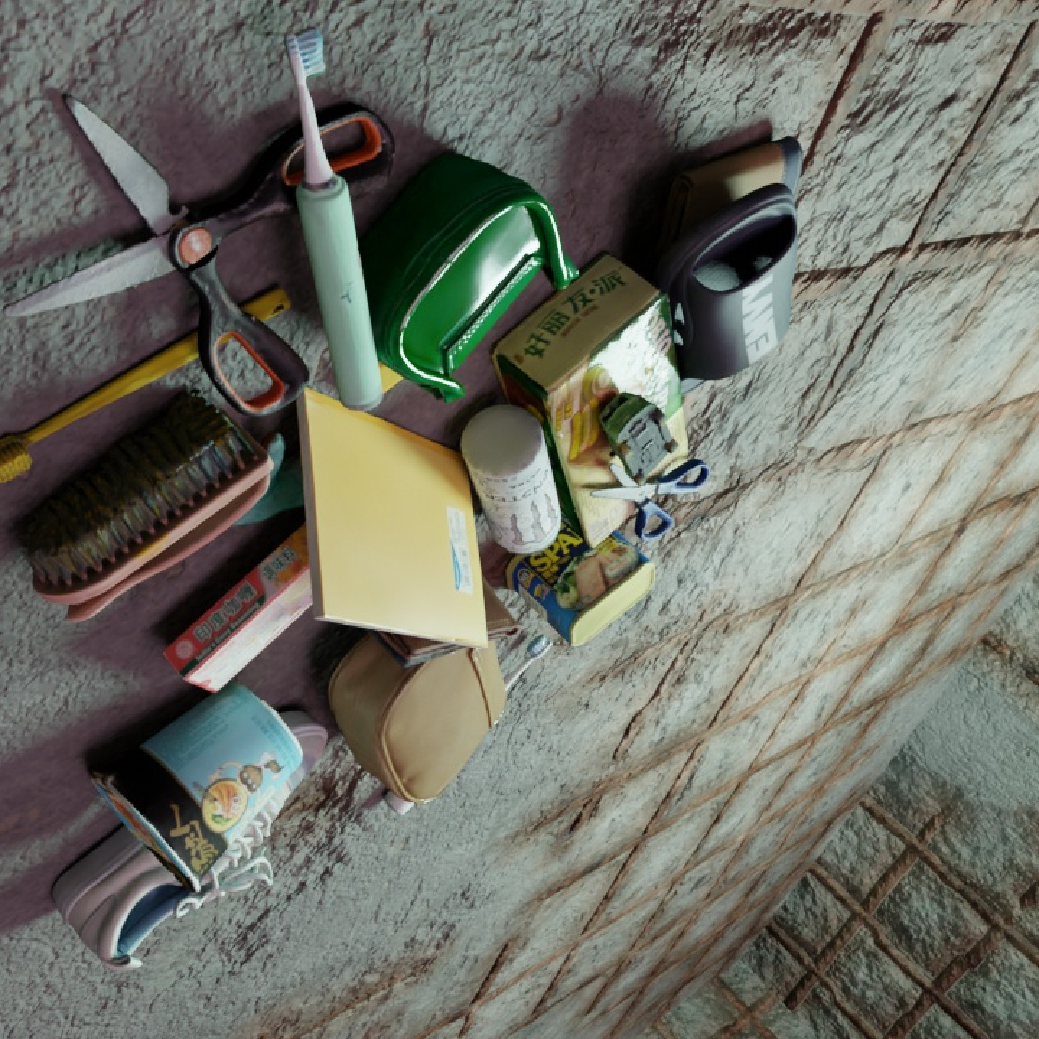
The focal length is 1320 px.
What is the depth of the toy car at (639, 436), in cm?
94.4
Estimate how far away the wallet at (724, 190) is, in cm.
96.2
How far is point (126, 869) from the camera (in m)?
0.96
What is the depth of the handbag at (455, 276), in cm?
77.3
